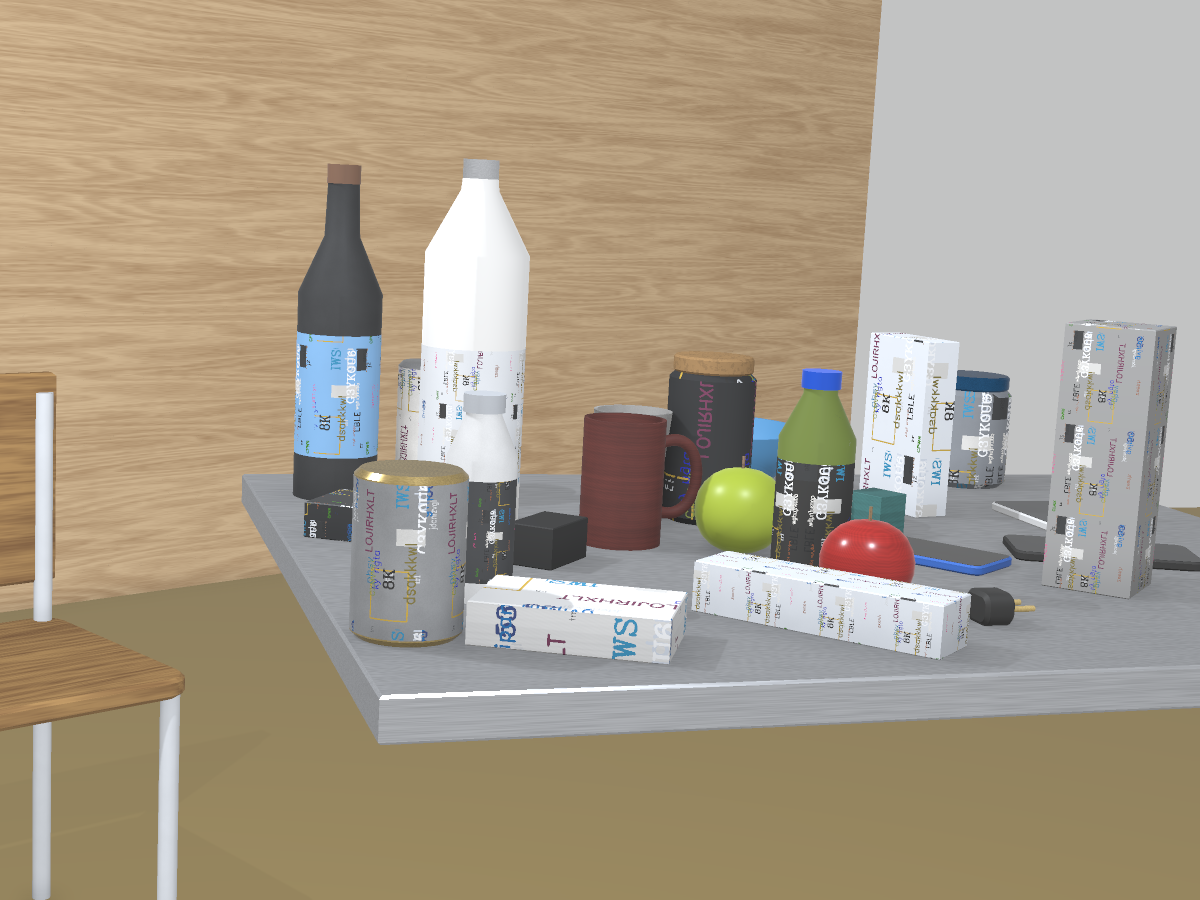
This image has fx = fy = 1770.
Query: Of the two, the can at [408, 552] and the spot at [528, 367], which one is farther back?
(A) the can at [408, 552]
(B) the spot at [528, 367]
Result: B
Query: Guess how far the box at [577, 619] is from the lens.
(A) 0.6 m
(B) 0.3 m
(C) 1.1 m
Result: C
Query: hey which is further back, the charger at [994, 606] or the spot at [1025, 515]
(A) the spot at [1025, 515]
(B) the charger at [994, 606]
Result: A
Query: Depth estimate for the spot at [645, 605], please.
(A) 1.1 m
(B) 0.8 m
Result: A
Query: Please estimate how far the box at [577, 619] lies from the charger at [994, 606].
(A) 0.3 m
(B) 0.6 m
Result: A
